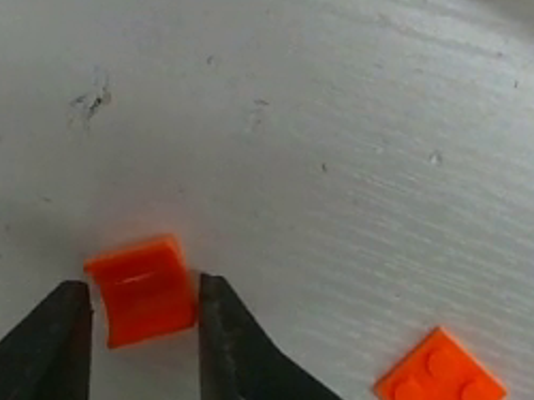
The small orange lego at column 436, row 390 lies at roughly six inches from the camera.
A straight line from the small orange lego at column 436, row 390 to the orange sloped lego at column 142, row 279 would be two inches long.
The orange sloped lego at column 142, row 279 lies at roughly six inches from the camera.
